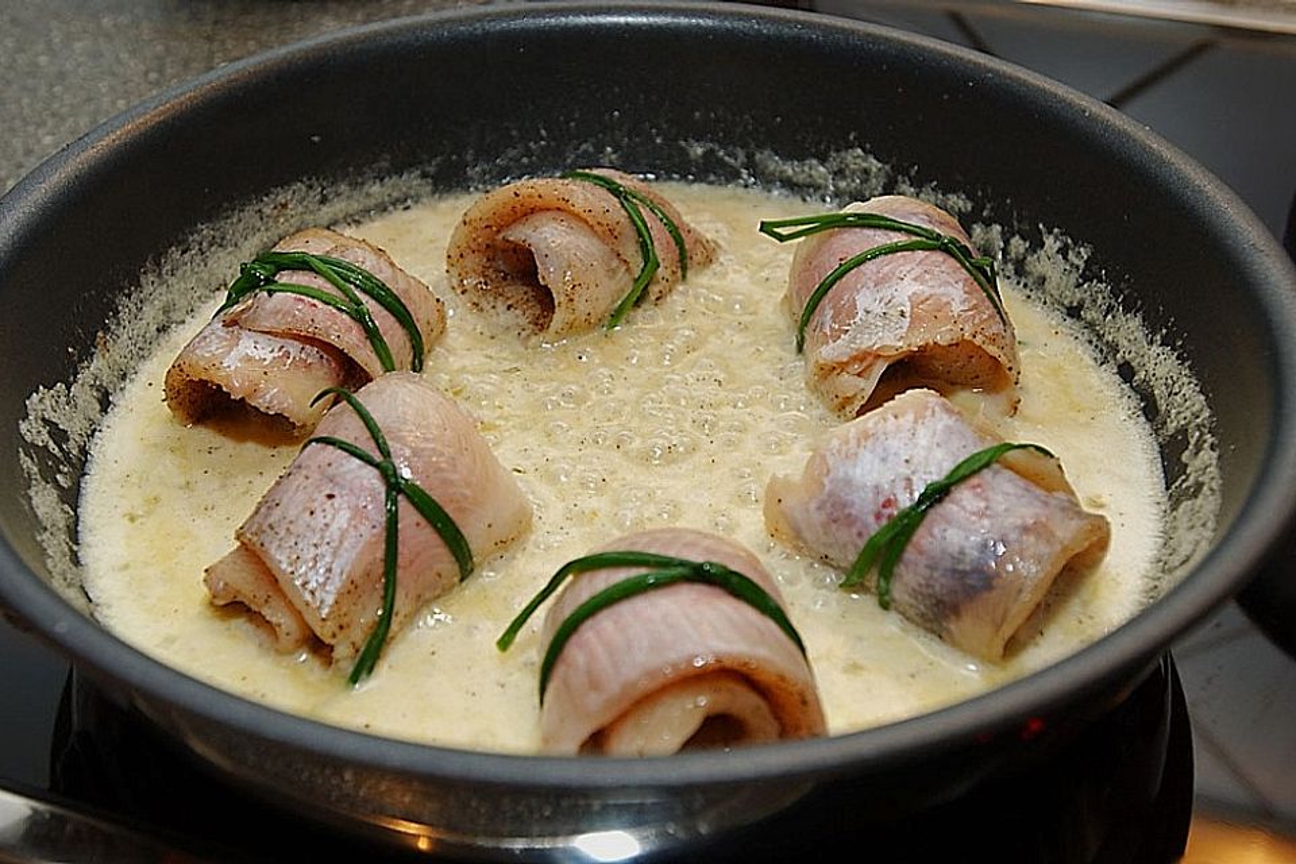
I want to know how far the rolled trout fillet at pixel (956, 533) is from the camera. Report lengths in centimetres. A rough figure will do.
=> 40 centimetres
